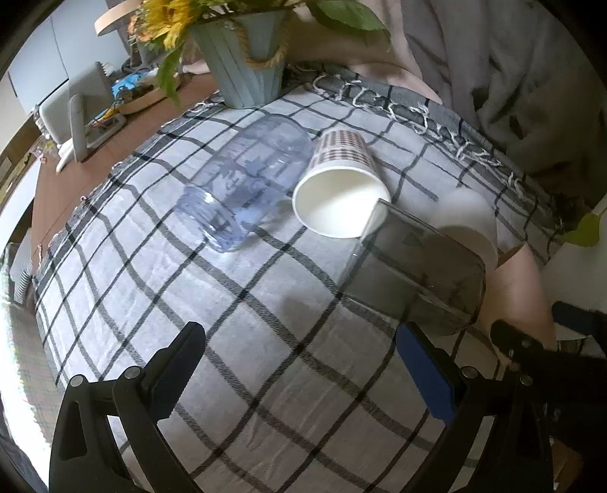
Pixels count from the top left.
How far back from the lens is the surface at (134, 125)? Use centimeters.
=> 32.7
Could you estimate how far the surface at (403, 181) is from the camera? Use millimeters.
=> 229
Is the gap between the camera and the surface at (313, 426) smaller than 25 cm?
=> Yep
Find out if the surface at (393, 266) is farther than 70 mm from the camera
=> Yep
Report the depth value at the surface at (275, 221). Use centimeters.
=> 20.4
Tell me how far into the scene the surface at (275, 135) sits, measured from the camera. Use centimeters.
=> 17.0
